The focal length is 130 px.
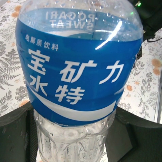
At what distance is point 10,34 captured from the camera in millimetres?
479

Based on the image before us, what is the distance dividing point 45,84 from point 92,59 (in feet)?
0.075

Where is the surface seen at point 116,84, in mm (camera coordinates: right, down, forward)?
(16, 2, 62)

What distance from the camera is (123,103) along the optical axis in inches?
17.40

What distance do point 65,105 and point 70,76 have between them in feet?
0.050

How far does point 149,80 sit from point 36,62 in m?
0.522

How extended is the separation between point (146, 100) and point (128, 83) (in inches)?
3.14

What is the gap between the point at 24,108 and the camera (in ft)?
0.323

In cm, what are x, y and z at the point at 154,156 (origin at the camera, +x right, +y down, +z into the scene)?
(1.6, 1.6, 3.0)

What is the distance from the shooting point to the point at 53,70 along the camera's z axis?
0.051 meters

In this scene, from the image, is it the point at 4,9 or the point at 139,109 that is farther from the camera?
the point at 4,9

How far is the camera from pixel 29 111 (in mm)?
91

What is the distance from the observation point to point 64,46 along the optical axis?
4.7 centimetres

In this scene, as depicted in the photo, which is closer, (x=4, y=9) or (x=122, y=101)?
(x=122, y=101)

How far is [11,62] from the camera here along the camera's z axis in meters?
0.432

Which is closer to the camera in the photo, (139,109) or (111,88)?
(111,88)

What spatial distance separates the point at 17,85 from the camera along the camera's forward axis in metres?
0.402
